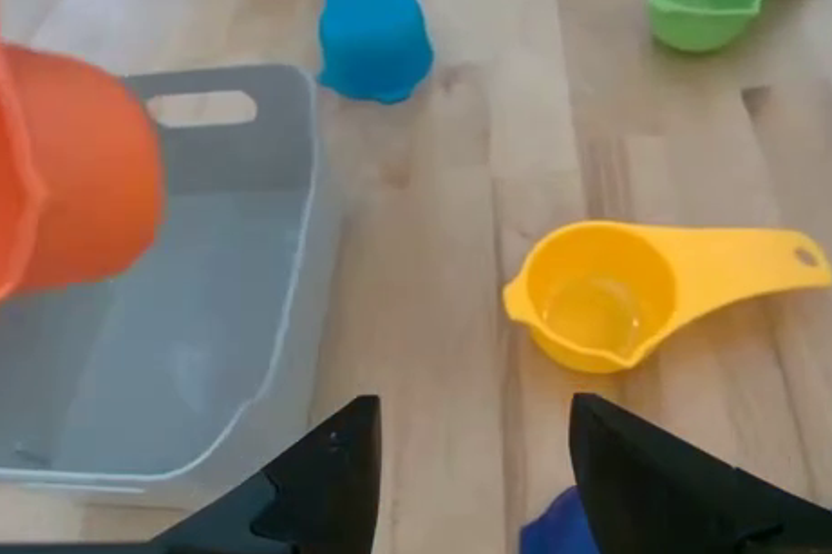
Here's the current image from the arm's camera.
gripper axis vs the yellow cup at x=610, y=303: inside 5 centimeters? Nope.
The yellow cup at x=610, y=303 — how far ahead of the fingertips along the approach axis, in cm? About 15.7 centimeters.
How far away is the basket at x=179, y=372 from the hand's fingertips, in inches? About 8.5 inches.
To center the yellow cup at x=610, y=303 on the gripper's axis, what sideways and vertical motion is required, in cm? Right by 7.6 centimeters, down by 2.6 centimeters.
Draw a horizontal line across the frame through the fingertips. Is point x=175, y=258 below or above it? Above.
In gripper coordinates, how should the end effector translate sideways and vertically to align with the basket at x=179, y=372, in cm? Left by 12.8 centimeters, down by 6.4 centimeters.
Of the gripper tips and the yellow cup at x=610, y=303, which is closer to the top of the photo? The yellow cup at x=610, y=303.
